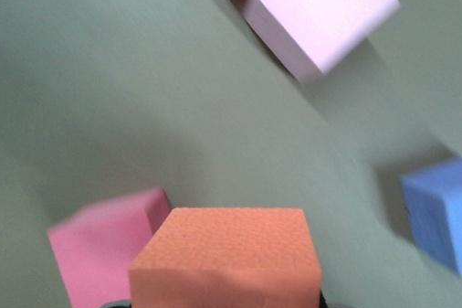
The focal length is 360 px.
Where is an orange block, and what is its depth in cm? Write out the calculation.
Pixel: (225, 281)
Edges: (131, 292), (319, 292)
Size in pixels = 319 - 131 = 188 px
Real size: about 5.8 cm
Depth = focal length * real size / size in pixels = 360 * 5.8 / 188 = 11.1 cm
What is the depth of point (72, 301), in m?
0.207
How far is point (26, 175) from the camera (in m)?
0.255
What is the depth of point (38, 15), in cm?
24.2
